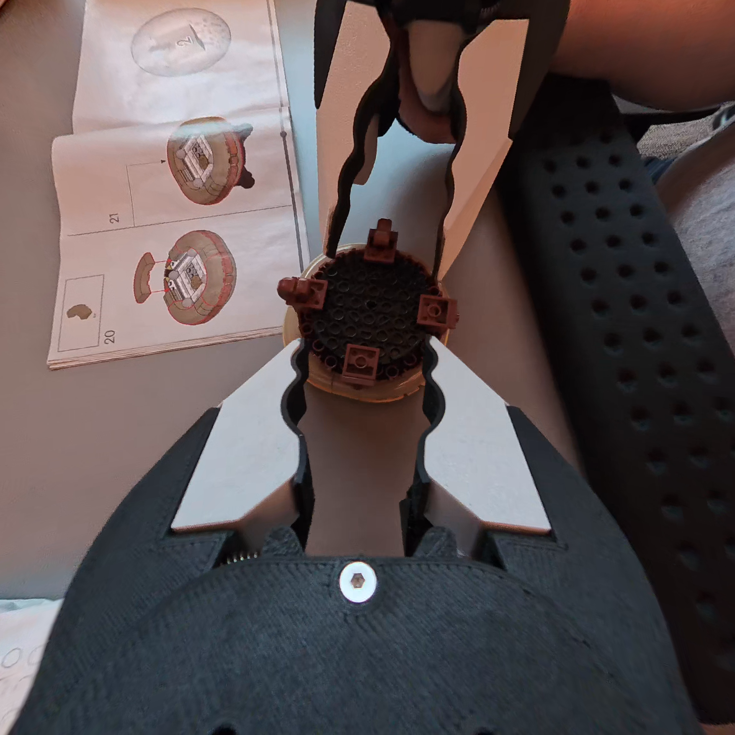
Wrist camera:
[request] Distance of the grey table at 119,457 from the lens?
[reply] Close to 186 millimeters.
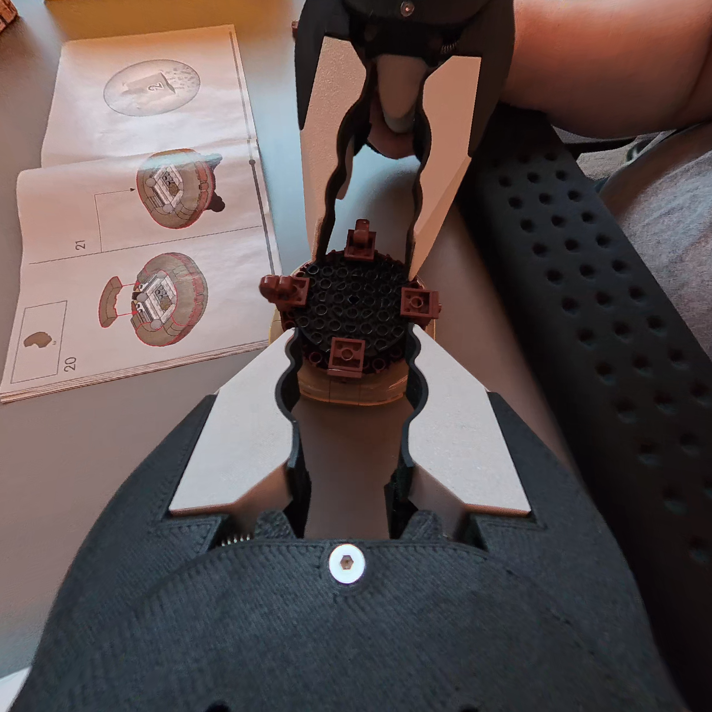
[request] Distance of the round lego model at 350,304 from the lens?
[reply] Close to 156 millimeters.
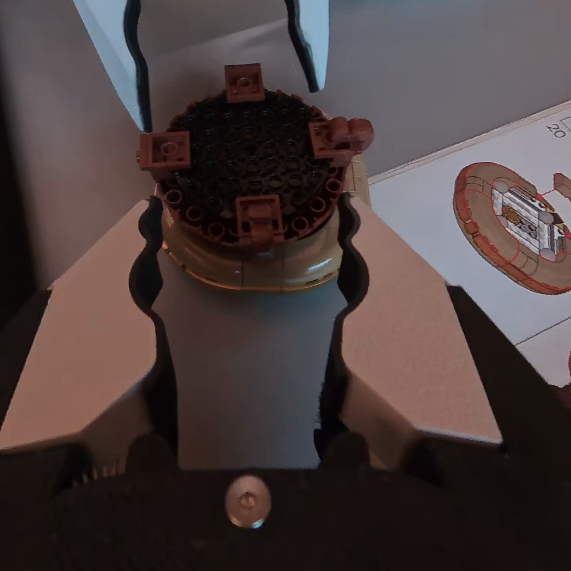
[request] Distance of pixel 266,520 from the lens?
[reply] Close to 54 millimeters.
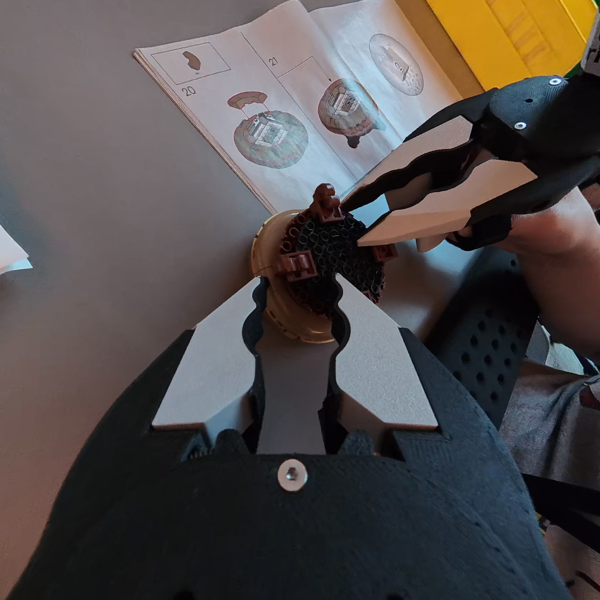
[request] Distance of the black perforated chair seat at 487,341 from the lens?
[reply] Close to 239 millimeters.
